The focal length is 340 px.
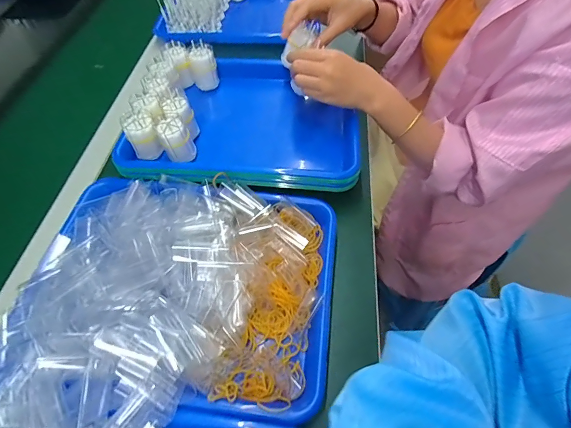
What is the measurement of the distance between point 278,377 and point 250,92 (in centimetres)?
44.7

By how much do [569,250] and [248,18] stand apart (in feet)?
5.889

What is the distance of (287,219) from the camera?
42.6 cm

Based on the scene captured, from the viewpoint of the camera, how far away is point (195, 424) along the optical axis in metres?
0.295

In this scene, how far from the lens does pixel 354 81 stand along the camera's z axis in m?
0.440

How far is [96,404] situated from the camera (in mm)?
278

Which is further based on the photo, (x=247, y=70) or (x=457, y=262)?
(x=457, y=262)

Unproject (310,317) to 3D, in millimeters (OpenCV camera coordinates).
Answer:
(27, 111, 363)

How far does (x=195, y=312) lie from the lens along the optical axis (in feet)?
1.061

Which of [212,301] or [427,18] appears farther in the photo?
[427,18]

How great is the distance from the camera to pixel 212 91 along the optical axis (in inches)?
22.61

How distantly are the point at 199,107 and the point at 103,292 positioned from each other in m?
0.352

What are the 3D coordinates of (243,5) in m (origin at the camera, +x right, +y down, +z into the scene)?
(-0.096, -0.478, 0.779)

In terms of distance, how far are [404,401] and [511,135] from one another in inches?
14.19

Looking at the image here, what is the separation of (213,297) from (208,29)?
0.577 meters

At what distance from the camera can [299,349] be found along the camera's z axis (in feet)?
1.153

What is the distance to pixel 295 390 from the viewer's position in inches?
12.88

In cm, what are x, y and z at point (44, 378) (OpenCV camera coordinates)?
(-20.6, 14.0, 29.0)

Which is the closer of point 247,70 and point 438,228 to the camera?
point 247,70

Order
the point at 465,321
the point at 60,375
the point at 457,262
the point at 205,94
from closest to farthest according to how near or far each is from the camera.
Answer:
1. the point at 465,321
2. the point at 60,375
3. the point at 205,94
4. the point at 457,262

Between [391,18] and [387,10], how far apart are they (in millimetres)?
17

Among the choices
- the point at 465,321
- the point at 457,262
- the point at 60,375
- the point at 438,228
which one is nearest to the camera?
the point at 465,321

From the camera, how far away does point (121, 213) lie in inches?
15.54
